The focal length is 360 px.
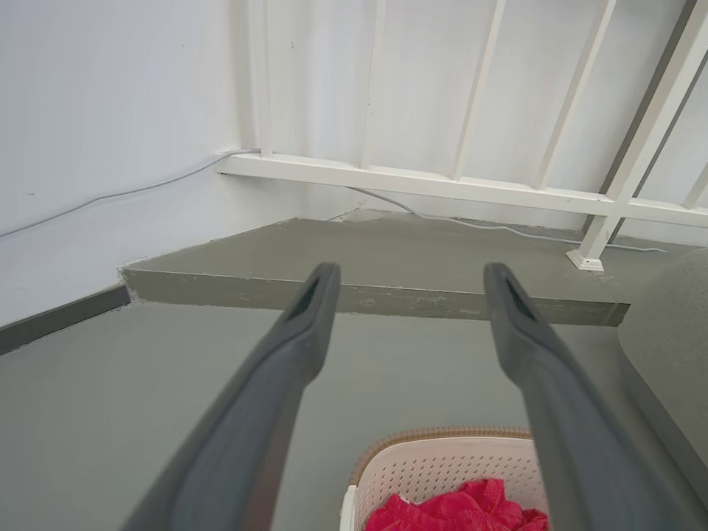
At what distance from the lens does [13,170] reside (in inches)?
19.83

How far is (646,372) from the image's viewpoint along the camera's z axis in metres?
0.513

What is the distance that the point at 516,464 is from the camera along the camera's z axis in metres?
0.432

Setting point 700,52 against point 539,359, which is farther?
point 700,52

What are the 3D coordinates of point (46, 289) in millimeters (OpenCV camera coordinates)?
(-490, 38, 615)

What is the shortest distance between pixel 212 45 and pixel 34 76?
23.9cm

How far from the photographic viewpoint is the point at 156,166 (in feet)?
2.053

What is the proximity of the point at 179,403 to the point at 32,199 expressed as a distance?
35.5cm

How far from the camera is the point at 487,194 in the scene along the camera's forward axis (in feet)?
2.364

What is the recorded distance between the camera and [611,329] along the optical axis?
0.749m

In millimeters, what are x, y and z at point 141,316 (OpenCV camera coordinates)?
(-385, 93, 699)

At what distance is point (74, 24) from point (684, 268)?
0.908 meters

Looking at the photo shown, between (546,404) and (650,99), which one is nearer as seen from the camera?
(546,404)

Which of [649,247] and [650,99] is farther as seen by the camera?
[649,247]

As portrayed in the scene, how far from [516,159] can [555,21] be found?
0.327 m

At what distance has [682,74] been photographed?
576mm

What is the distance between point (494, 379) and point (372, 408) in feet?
0.758

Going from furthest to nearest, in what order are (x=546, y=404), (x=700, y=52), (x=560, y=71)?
(x=560, y=71) → (x=700, y=52) → (x=546, y=404)

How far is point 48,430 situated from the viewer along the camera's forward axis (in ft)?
1.708

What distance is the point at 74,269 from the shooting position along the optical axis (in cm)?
62.7

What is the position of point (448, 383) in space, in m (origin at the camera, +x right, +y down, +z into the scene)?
(0.166, 0.207, 0.621)

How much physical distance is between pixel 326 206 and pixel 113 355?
53.5 cm

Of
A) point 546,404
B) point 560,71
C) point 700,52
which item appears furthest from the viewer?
point 560,71
